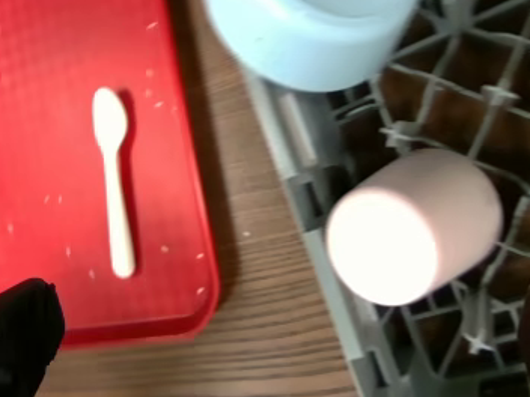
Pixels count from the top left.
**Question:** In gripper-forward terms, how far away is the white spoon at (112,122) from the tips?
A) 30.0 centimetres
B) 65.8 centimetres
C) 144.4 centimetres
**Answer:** A

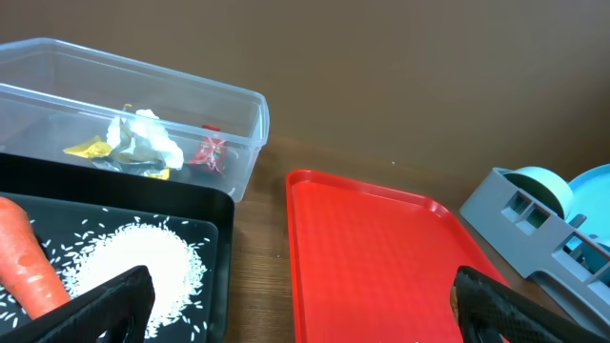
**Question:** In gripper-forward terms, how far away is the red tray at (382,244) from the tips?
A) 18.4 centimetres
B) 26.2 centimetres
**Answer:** B

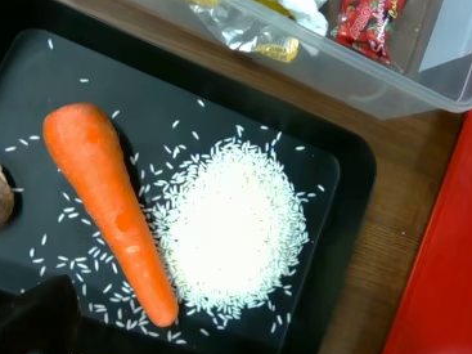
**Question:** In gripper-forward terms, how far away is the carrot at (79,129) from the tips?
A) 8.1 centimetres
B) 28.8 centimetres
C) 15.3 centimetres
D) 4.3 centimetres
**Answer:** C

